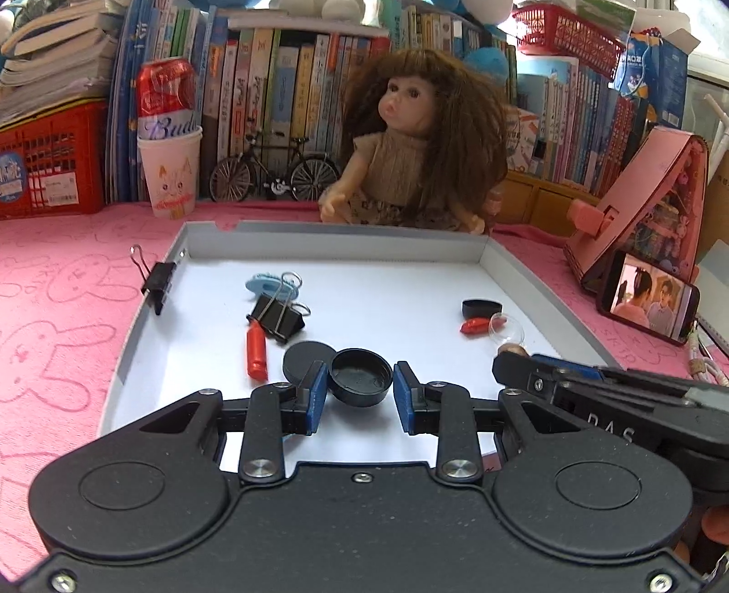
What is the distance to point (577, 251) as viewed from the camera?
0.387 m

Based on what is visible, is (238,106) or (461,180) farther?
(238,106)

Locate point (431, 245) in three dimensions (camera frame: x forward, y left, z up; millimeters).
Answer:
(328, -68, 42)

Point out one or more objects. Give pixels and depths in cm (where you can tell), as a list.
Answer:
- phone (647,301): 30.0 cm
- paper cup (169,174): 31.0 cm
- blue clip (269,284): 23.4 cm
- binder clip (278,315): 21.0 cm
- white tray (346,232): 30.1 cm
- flat black disc (305,358)

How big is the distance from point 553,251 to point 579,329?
10.71 inches

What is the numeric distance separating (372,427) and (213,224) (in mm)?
209

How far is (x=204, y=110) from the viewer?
35.9cm

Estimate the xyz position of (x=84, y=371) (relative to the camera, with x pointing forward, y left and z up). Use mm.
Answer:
(150, 168, -50)

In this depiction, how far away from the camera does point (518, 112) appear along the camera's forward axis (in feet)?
1.354

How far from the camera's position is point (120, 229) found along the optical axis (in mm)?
306

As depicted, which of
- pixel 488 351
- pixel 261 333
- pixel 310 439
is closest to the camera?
pixel 310 439

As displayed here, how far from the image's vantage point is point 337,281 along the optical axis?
28.0cm

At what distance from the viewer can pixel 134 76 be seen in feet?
0.925

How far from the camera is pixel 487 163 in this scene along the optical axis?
1.071 feet

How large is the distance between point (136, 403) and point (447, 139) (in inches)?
13.25

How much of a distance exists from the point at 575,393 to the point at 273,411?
0.338 feet

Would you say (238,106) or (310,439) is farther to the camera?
(238,106)

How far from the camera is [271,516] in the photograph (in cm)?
4.7
